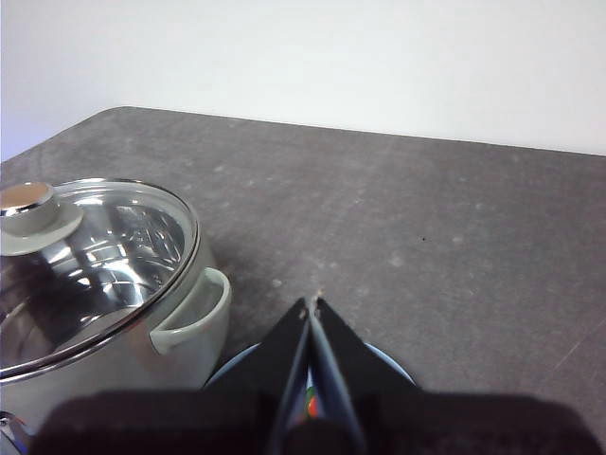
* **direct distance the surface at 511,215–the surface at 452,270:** 6 inches.
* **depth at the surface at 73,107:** 42 inches.
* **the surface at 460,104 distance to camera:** 28 inches.
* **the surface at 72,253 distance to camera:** 17 inches.
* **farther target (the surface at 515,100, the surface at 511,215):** The surface at 515,100.
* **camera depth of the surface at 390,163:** 28 inches.
